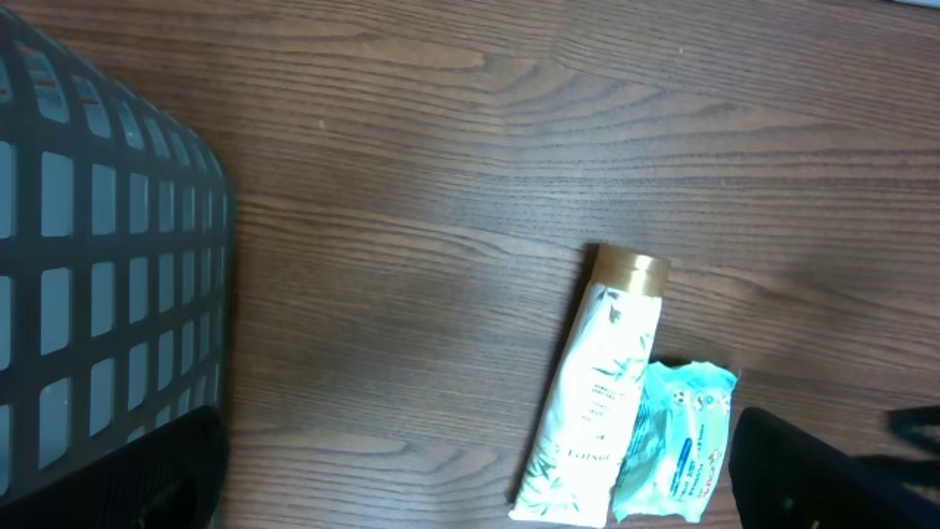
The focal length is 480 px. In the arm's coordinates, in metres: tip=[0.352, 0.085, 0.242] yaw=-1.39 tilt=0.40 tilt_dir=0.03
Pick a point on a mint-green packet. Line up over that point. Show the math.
Mint-green packet: pixel (670, 470)
Where the gripper would land: (448, 293)
Offset right in the image ≈ 0.154 m
Offset up in the image ≈ -0.121 m
Image right, in the arm's axes = (cos(yaw), sin(yaw)) = (cos(-1.39), sin(-1.39)) = (0.180, -0.984)
Image up, in the arm's axes = (-sin(yaw), cos(yaw)) = (0.984, 0.180)
Move = offset right × image right + offset up × image up = 0.154 × (0.180, -0.984) + (-0.121) × (0.984, 0.180) = (-0.091, -0.173) m
Goal = tip + move = (0.352, 0.085) + (-0.091, -0.173) = (0.261, -0.088) m
Length of the move = √((-0.091)² + (-0.173)²) = 0.195 m
Already lined up (within 0.02 m)? 0.195 ≥ 0.02, so no
